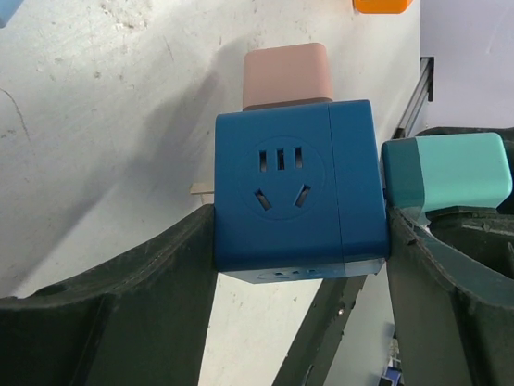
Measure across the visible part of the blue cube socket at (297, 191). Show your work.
Physical size ≈ 5.6 cm
Edge pixels: (215, 198), (380, 186)
Apparent size = √((380 - 215)² + (198 - 186)²) = 165 px
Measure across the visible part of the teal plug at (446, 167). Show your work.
Physical size ≈ 2.6 cm
Edge pixels: (442, 135), (451, 206)
Apparent size = √((451 - 442)² + (206 - 135)²) = 72 px
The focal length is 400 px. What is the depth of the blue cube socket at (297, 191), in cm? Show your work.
Depth = focal length × physical size / apparent size = 400 × 5.6 / 165 = 13.6 cm
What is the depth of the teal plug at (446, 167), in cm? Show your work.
Depth = focal length × physical size / apparent size = 400 × 2.6 / 72 = 14.4 cm
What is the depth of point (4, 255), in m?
0.13
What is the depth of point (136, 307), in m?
0.08
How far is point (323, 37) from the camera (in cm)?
31.6
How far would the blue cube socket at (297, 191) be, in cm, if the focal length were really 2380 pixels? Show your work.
Depth = focal length × physical size / apparent size = 2380 × 5.6 / 165 = 80.8 cm
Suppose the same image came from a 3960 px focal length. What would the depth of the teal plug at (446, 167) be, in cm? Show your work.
Depth = focal length × physical size / apparent size = 3960 × 2.6 / 72 = 143.0 cm
